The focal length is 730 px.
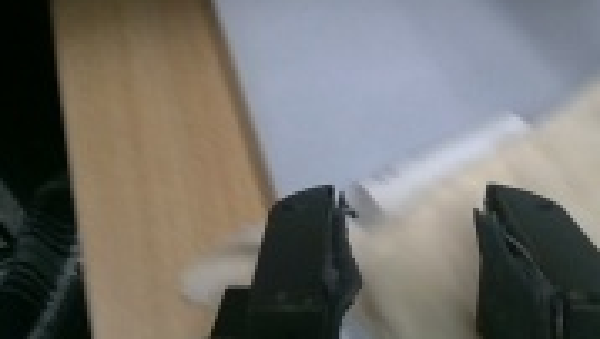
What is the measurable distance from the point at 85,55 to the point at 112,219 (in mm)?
56

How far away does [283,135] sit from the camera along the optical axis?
0.157 metres

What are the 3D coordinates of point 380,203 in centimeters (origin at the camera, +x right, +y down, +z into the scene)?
(1.4, 0.6, 12.5)

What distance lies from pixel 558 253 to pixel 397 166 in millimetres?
54

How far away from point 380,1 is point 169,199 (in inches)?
2.64

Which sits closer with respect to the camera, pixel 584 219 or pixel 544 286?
pixel 544 286

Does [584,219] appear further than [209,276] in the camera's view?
No

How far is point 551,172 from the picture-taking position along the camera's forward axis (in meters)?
0.123

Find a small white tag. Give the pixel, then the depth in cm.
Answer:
(444, 159), 13.1 cm

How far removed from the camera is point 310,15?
6.80 inches

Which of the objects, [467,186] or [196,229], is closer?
[467,186]

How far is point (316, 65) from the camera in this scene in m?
0.165

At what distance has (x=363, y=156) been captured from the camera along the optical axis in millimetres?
145

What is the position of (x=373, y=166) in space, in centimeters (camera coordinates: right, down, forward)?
(1.5, 0.0, 14.2)

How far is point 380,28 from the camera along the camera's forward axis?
16.6 centimetres

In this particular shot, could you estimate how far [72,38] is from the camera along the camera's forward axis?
0.694 feet

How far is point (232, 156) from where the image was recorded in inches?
6.78

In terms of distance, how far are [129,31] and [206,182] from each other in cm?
5.9
